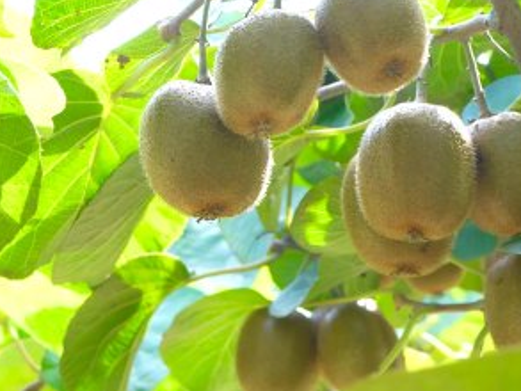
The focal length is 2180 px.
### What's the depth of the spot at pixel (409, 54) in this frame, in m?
0.973 metres

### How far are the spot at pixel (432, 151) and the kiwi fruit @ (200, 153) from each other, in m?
0.107 metres

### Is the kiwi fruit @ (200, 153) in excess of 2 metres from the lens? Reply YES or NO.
NO

